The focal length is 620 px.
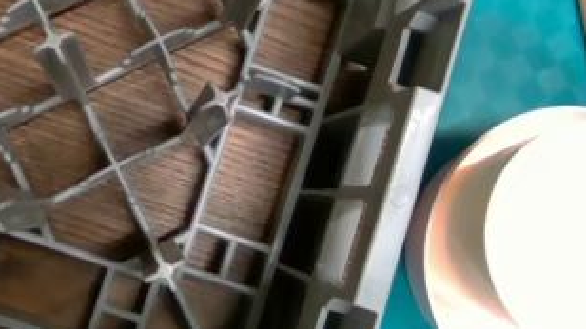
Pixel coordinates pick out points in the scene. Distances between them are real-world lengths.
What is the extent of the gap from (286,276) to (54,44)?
5.16 inches

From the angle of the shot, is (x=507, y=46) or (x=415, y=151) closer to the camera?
(x=415, y=151)

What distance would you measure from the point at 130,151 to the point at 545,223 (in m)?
0.159

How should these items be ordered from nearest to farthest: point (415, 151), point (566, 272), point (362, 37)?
1. point (415, 151)
2. point (566, 272)
3. point (362, 37)

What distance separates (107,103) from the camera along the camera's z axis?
0.261 meters

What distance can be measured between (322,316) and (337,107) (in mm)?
99

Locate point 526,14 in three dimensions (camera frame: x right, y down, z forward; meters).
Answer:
(0.106, -0.070, 0.309)

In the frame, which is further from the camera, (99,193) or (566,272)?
(99,193)

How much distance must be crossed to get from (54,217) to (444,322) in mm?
161

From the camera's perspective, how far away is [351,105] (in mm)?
259

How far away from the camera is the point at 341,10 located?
0.287 m

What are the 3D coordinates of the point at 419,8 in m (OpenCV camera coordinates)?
(0.039, -0.049, 0.204)

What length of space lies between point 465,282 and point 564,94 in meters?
0.127

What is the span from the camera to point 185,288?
0.262m

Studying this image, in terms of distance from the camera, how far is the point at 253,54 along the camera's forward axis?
10.95 inches

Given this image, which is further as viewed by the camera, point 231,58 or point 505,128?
point 231,58

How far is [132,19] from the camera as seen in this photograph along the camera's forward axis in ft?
0.871

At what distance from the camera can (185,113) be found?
269mm

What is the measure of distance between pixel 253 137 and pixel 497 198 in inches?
4.19

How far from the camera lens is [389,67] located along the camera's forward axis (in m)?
0.215

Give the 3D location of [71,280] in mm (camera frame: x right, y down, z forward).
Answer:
(-94, 50, 253)

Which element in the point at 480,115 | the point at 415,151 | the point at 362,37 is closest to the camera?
the point at 415,151

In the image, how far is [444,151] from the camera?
11.63 inches
